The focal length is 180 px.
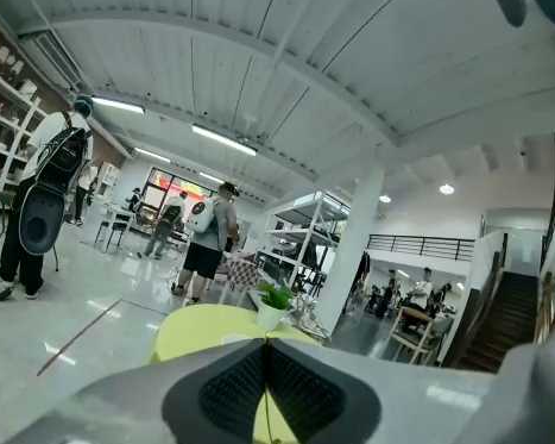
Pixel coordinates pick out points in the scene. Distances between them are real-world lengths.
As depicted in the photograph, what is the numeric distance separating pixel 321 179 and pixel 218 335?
3138 mm

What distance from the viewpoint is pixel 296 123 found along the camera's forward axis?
7.713 feet

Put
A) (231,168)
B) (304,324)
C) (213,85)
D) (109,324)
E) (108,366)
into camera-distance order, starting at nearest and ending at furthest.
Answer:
(108,366) → (109,324) → (304,324) → (213,85) → (231,168)

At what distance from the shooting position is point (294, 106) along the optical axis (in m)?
2.073

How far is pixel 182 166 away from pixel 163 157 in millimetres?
542

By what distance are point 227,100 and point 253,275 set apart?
2.502 meters

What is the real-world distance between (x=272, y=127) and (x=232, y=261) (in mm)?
2024

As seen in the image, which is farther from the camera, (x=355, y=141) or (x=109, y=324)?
(x=355, y=141)

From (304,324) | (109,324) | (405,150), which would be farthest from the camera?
(405,150)

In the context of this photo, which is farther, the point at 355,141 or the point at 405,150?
the point at 355,141

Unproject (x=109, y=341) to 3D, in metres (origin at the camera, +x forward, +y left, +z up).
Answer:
(0.728, 1.103, -0.762)

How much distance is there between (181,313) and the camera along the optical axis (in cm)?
47.1

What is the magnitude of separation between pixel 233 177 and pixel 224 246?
282.8 centimetres

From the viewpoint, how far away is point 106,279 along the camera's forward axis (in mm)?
1426

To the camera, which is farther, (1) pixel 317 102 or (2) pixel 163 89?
(2) pixel 163 89

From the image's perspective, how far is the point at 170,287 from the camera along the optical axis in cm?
205.8

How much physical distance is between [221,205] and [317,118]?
160.0 cm

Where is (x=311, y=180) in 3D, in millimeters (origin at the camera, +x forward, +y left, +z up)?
(3378, -650, 787)

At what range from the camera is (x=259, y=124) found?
2607 mm

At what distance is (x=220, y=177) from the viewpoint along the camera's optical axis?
449.8 cm

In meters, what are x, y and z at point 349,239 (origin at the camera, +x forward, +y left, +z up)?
(2.003, -0.834, -0.192)

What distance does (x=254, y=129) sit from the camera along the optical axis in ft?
9.058

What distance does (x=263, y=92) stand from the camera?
77.75 inches
